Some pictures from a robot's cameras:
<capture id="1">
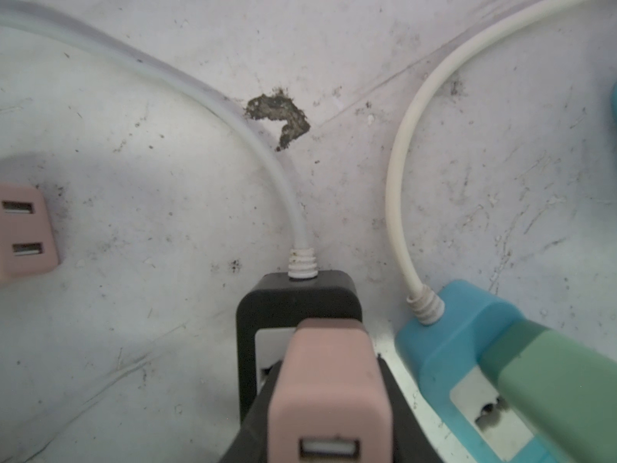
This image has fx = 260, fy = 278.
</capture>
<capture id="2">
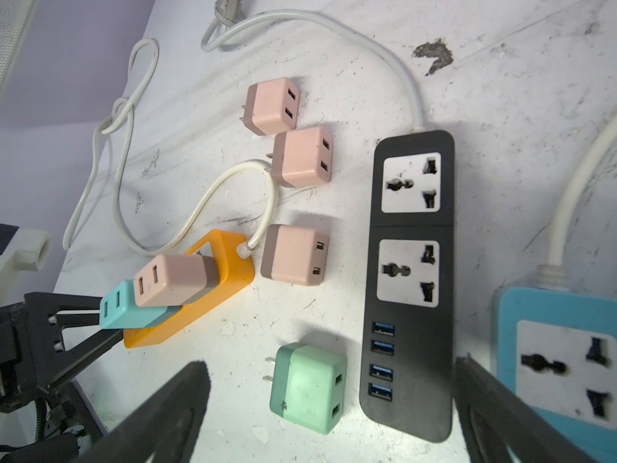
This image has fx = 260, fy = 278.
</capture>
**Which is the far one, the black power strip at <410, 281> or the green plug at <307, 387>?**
the green plug

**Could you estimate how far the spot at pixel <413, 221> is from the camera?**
0.150 meters

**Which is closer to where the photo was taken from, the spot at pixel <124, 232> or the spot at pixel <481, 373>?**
the spot at pixel <481, 373>

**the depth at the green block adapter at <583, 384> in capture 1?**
0.063 meters

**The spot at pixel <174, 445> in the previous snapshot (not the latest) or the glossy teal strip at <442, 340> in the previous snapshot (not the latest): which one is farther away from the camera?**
the spot at pixel <174, 445> in the previous snapshot (not the latest)

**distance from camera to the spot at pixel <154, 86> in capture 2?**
0.423 meters

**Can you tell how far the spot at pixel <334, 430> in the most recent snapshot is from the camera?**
0.185 meters

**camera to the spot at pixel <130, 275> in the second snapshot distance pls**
0.361 meters

